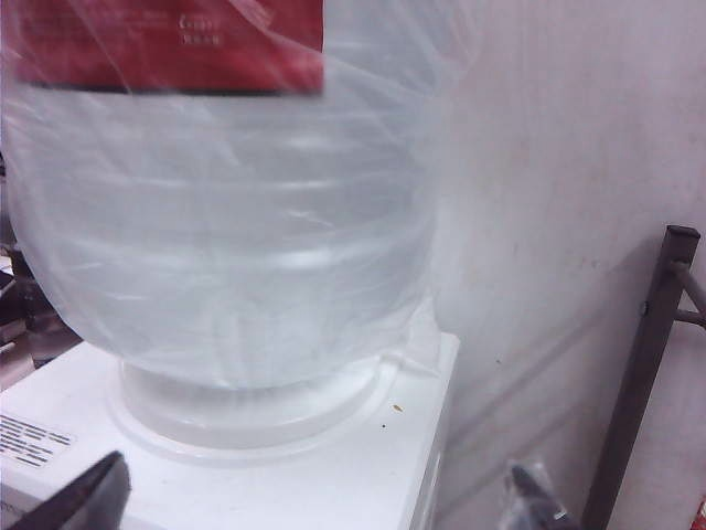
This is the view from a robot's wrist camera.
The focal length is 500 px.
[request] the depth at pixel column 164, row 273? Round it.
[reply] Approximately 23 cm
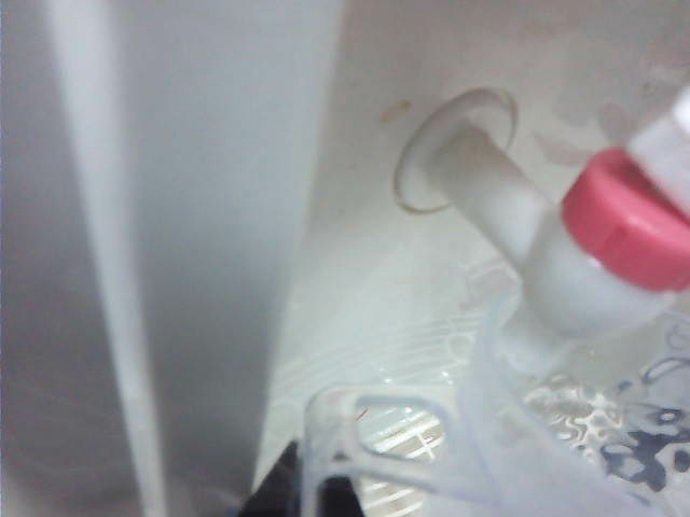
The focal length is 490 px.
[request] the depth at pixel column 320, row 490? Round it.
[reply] Approximately 8 cm
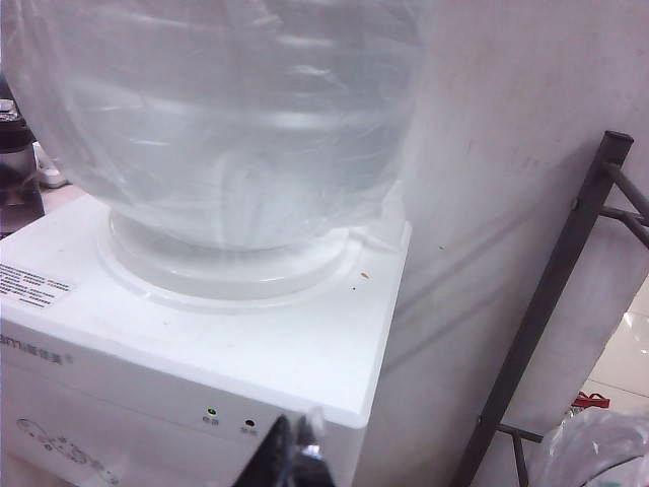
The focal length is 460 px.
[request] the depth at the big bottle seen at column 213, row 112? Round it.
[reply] Approximately 23 cm
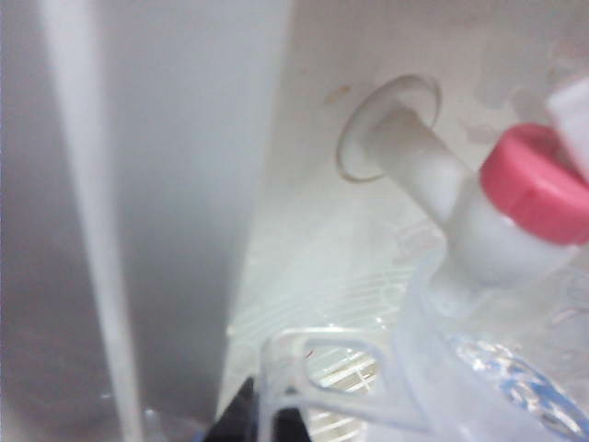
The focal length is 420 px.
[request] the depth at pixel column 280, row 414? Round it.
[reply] Approximately 8 cm
